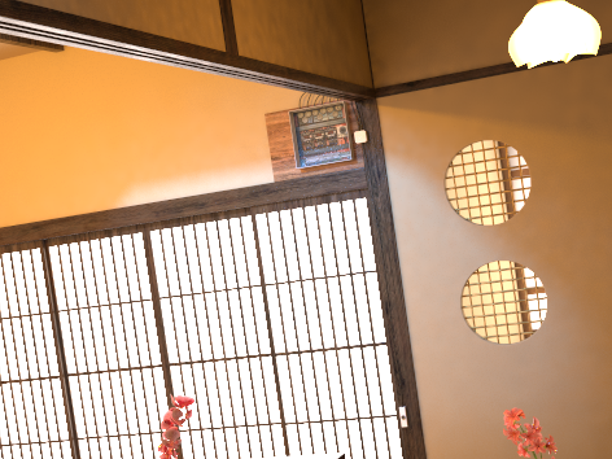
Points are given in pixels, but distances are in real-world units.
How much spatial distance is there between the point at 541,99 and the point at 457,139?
442 millimetres

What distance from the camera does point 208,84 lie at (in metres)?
6.21

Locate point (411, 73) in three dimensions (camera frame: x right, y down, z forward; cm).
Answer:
(52, -78, 586)

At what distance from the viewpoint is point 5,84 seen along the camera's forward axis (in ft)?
21.7

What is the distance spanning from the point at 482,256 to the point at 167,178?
1768mm

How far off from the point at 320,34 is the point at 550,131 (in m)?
1.27

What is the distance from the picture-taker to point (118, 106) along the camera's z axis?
21.0 feet

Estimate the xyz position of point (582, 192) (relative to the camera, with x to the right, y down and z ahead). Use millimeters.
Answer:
(1316, -172, 5618)

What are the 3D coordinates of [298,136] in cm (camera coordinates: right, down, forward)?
(-4, -48, 604)

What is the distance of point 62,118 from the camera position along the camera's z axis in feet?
21.3

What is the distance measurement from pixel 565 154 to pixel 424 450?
1641 mm

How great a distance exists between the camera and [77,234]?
6563mm

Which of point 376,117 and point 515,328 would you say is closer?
point 376,117

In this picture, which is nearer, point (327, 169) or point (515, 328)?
point (327, 169)

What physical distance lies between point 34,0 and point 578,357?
3621 millimetres

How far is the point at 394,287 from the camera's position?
5924mm

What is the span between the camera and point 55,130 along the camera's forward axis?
6.52m

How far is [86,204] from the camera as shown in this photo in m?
6.48

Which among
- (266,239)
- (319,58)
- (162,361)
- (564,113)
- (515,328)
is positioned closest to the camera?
(319,58)

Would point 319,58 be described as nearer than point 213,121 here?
Yes

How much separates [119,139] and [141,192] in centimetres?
32

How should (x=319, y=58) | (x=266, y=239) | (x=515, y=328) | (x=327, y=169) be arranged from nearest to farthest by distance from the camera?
(x=319, y=58) < (x=327, y=169) < (x=266, y=239) < (x=515, y=328)

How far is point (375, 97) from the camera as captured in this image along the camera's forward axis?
5.91 m
